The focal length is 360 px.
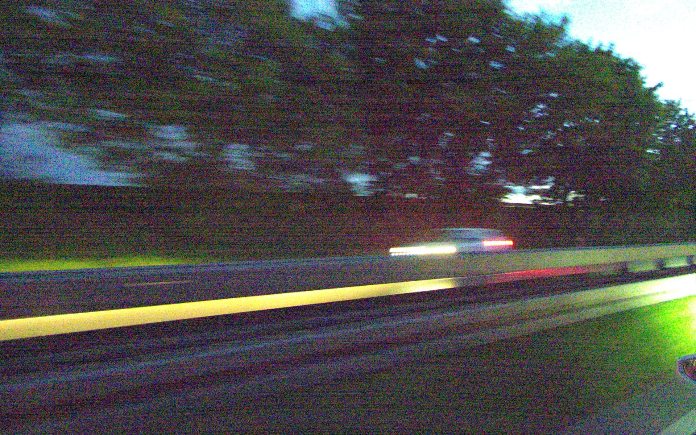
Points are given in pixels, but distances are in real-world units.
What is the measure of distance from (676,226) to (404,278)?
188 ft

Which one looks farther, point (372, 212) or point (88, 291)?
point (372, 212)

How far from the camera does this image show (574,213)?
30.9 meters

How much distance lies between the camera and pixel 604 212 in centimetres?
3459

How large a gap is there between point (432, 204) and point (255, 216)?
11.3m

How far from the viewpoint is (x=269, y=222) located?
17.2 meters

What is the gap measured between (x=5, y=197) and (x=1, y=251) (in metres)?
2.01

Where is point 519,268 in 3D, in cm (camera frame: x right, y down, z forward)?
(172, 47, 364)

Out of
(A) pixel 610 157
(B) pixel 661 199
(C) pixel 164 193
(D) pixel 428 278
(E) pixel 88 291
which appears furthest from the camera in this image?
(B) pixel 661 199

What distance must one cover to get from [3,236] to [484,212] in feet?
78.7

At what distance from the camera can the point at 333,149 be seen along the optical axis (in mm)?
15787

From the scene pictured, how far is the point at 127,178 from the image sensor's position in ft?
47.7

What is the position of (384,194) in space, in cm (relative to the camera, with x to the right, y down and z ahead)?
(191, -143, 2055)

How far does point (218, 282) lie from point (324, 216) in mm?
9371

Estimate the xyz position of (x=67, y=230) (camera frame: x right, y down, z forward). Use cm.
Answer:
(-1055, 36, 1329)

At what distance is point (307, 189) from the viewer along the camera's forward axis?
62.8ft

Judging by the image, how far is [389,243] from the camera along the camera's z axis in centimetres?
1961

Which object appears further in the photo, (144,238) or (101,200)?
(101,200)

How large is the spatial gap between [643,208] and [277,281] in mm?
44322

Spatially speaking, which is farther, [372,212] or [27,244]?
[372,212]

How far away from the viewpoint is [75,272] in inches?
466

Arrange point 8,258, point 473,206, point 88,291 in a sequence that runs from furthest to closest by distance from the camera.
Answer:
point 473,206, point 8,258, point 88,291

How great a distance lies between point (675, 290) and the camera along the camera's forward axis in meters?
5.13
